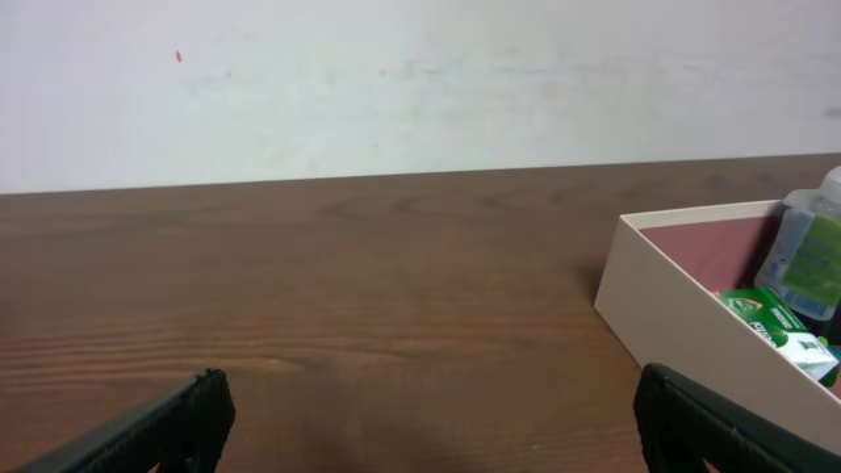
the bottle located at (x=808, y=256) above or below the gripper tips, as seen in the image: above
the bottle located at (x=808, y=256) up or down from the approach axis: down
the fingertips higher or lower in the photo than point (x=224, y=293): lower
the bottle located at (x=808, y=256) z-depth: 31.7 cm
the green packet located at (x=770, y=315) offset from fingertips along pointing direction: 18.2 cm
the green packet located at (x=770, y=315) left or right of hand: right
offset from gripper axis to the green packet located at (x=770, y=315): right 25.4 cm; down 11.6 cm
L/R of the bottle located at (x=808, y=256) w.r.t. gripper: right
